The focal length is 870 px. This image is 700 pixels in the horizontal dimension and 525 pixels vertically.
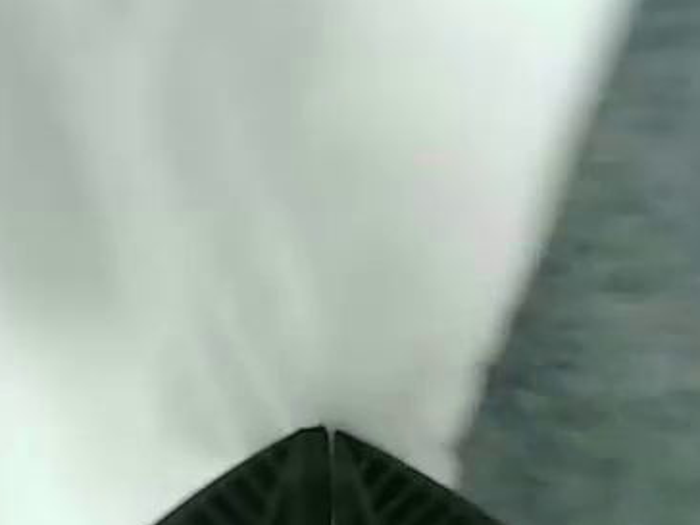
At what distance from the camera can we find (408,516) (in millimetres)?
110

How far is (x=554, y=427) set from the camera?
0.477 ft

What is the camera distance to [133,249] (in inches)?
5.38

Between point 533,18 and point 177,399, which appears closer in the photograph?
point 533,18

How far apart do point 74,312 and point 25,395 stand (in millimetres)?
18

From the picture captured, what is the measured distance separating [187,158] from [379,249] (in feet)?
0.10

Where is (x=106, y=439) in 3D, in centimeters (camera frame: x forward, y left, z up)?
(14.9, 4.2, -3.0)

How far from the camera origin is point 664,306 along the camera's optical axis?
13.7 cm

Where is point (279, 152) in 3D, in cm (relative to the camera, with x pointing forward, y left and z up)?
(13.0, 1.0, 1.6)

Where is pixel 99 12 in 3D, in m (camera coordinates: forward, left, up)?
(0.125, 0.035, 0.035)

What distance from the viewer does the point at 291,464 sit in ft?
0.40

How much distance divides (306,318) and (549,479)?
0.05 m

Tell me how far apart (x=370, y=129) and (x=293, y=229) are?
2.0 centimetres

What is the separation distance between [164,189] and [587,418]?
7.9 centimetres

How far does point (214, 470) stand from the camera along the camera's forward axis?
0.494ft

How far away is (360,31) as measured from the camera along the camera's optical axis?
4.88 inches

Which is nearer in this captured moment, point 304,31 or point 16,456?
point 304,31

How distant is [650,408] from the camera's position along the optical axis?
0.14 metres

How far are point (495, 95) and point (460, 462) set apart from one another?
0.06 metres

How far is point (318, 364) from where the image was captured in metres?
0.14

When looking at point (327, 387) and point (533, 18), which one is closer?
point (533, 18)
